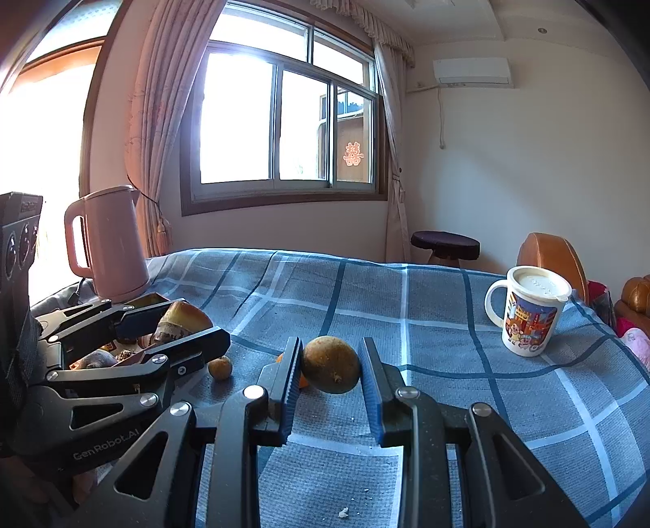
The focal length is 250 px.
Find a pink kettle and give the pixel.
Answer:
(107, 244)

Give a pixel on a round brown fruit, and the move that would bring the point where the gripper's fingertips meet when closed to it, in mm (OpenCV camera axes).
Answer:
[331,364], offset (0, -1, -28)

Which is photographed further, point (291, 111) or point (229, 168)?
point (291, 111)

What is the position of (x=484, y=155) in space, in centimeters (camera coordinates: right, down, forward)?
(141.5, -112.3, 172.3)

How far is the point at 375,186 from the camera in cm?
215.5

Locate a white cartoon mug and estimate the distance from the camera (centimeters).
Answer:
[528, 311], 22.0 centimeters

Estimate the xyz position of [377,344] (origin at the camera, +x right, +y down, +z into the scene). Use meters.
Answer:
(0.060, 0.077, 0.289)

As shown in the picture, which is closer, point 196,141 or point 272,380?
point 272,380

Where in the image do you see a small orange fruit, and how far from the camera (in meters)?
[219,368], 0.220 meters

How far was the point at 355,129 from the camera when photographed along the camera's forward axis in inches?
75.05

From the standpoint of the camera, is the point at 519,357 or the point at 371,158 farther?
the point at 371,158

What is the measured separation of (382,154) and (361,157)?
0.211 m

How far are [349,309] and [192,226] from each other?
42.63 inches

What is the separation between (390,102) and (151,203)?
2.038 metres

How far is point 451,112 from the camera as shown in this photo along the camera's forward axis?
1.772 m

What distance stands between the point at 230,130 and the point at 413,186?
1.837 m

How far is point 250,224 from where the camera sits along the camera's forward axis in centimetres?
134.5

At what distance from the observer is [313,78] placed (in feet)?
4.603

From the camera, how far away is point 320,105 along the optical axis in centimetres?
155.9

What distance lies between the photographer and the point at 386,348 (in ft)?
0.918

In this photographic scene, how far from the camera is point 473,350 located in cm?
26.5
